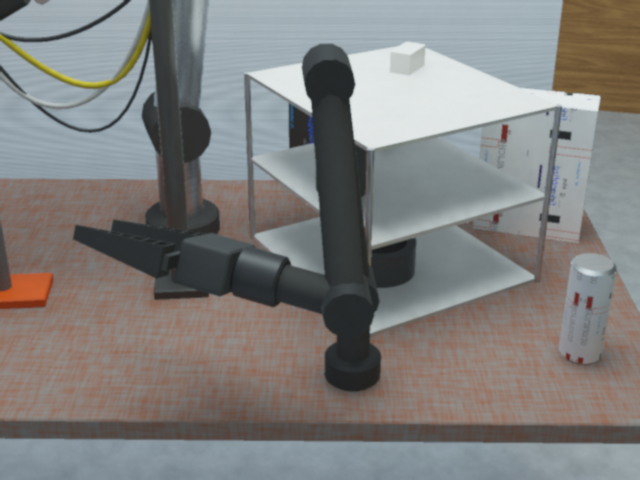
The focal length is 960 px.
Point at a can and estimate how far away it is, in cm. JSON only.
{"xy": [587, 308], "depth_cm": 115.0}
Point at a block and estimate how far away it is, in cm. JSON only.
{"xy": [407, 58], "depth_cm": 134.4}
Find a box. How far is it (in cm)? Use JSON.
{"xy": [529, 165], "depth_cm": 144.2}
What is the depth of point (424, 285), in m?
1.35
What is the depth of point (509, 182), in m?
1.35
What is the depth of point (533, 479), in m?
2.12
